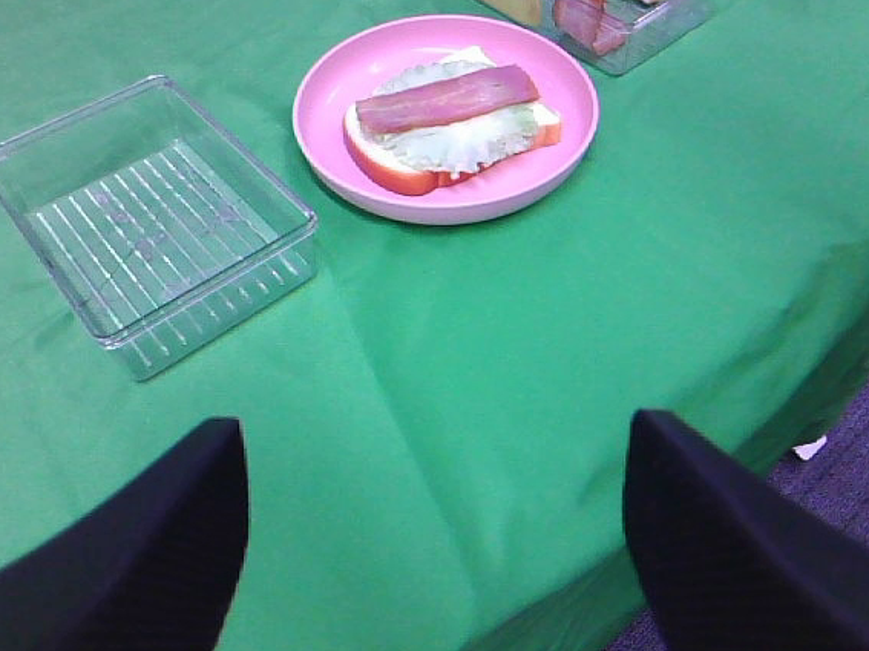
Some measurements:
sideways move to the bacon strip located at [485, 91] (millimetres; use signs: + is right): +43
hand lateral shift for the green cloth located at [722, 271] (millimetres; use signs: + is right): +180
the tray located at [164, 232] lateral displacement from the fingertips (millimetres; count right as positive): -168
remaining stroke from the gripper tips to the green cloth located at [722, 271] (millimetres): 325
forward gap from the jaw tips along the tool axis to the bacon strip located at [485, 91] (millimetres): 432
